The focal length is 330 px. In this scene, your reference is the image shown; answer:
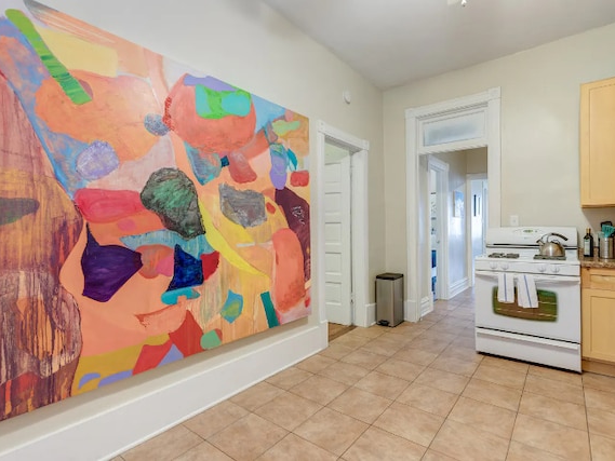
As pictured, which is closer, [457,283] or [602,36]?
[602,36]

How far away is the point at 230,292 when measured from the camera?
2339mm

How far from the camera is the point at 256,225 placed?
8.35 feet

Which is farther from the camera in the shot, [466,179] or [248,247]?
[466,179]

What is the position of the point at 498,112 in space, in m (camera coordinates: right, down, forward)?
(2.08, -1.28, 3.58)

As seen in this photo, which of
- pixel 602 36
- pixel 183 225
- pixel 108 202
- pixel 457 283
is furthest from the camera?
pixel 457 283

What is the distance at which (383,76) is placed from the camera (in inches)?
156

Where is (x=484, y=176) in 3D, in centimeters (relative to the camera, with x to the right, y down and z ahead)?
(326, -99, 606)

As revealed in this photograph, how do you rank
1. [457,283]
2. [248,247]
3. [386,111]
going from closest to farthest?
[248,247] < [386,111] < [457,283]

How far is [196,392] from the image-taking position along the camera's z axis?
7.04 ft

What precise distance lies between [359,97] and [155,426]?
3690mm

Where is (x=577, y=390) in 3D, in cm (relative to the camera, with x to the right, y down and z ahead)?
(199, 118, 242)

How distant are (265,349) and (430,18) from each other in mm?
3134

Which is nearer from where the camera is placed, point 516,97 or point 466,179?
point 516,97

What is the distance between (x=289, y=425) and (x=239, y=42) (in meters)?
2.66

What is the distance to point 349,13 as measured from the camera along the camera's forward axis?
278 cm

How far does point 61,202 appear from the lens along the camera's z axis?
1.56m

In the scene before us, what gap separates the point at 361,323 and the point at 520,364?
64.5 inches

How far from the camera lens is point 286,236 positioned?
281cm

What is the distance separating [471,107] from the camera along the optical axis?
3.80m

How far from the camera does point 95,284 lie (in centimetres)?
166

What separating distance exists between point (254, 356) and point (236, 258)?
798mm

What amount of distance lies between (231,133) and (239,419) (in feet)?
6.26
